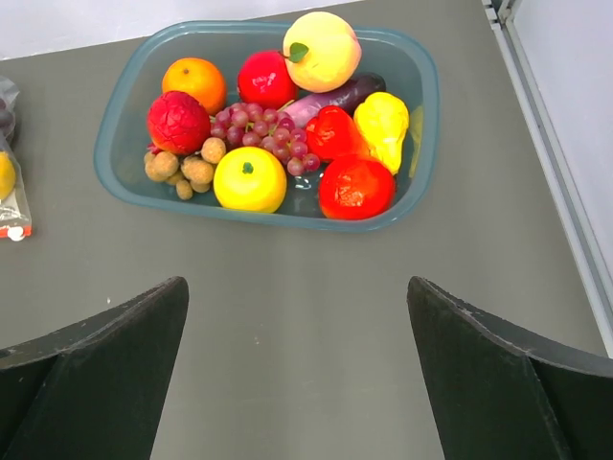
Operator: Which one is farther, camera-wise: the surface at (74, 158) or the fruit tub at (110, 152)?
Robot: The surface at (74, 158)
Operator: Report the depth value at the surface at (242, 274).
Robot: About 16.7 inches
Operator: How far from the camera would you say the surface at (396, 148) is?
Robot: About 16.3 inches
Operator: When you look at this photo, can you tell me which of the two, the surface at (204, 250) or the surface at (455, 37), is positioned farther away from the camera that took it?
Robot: The surface at (455, 37)
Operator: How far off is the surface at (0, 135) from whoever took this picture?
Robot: About 19.1 inches
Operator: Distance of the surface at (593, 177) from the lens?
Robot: About 16.2 inches
